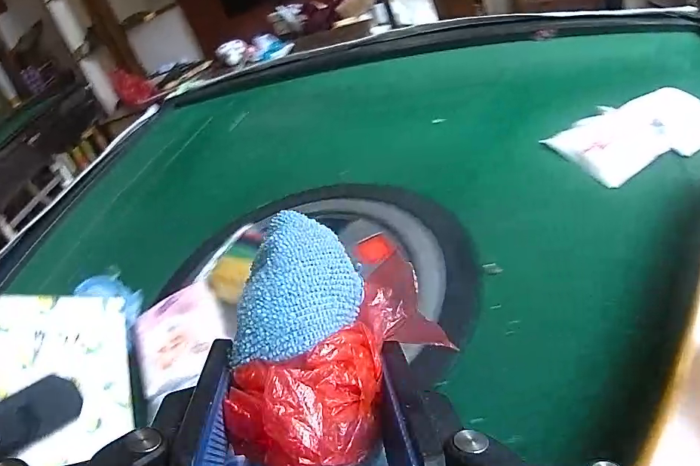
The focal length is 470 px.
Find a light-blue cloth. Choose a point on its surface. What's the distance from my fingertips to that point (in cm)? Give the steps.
Where the fingertips would meet: at (303, 374), depth ≈ 12.9 cm
Light-blue cloth: at (302, 290), depth ≈ 10.2 cm
Ahead = object depth - fingertip depth = 10.2 - 12.9 = -2.7 cm
Right of the fingertips ≈ 0.0 cm
Down from the fingertips ≈ -2.7 cm
Total distance = √(ahead² + right² + down²) = √((-2.7)² + 0.0² + (-2.7)²) = 3.8 cm
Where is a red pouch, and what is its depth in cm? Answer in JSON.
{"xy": [302, 416], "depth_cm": 8.5}
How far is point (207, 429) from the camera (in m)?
0.083
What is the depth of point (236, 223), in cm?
37.9
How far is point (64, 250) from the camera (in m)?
0.483
